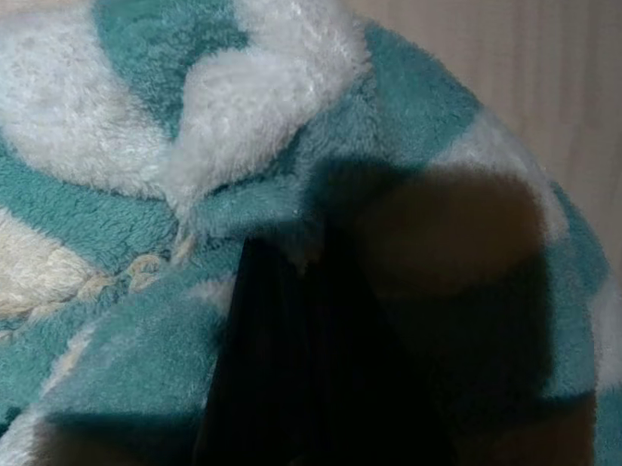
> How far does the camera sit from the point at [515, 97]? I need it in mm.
167
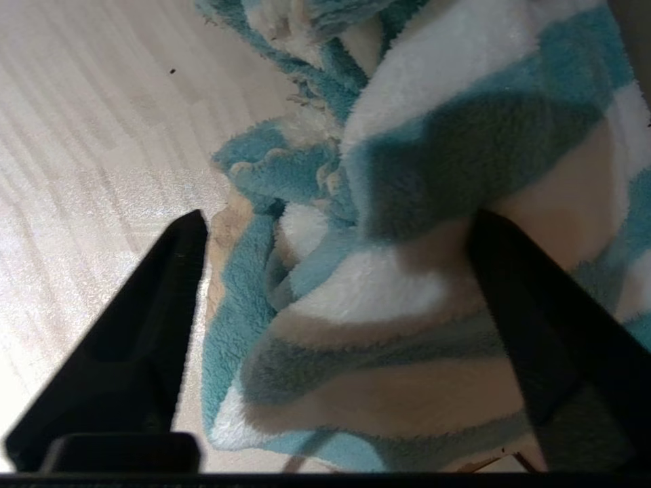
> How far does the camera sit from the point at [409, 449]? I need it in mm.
149
